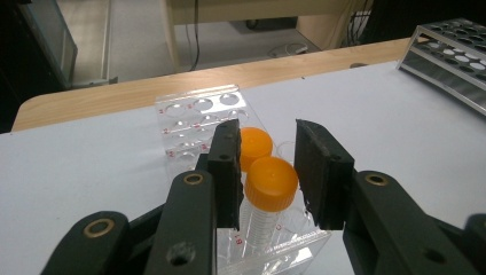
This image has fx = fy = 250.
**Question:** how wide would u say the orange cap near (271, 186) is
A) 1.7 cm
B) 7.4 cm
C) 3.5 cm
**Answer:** A) 1.7 cm

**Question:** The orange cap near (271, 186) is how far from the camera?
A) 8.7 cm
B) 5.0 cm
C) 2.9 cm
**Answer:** A) 8.7 cm

